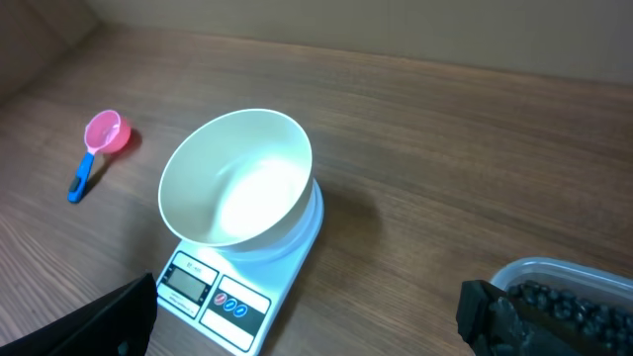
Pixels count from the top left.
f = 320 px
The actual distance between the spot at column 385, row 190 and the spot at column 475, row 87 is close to 20.5 cm.
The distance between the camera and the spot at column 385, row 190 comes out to 39.4 cm.
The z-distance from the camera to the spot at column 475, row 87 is 44.7 cm.
